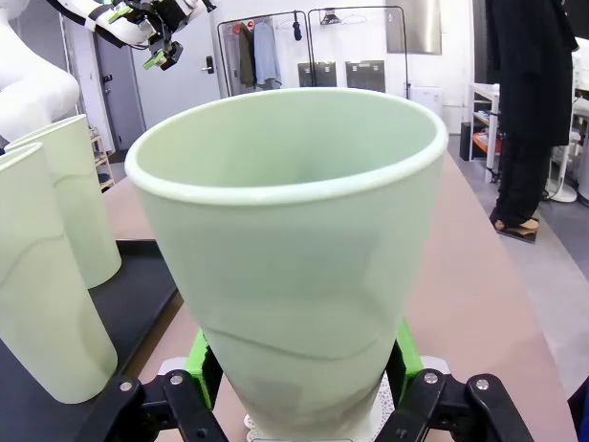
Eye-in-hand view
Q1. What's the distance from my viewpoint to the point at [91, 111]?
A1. About 4.009 metres.

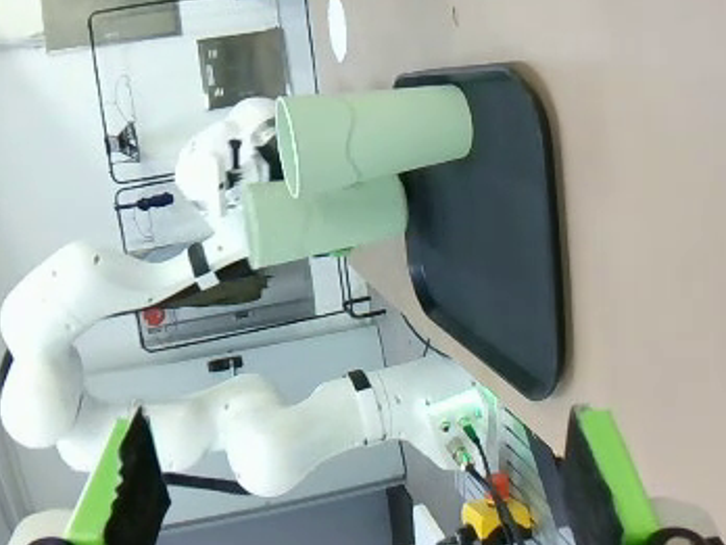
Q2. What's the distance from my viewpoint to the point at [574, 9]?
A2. About 0.447 metres.

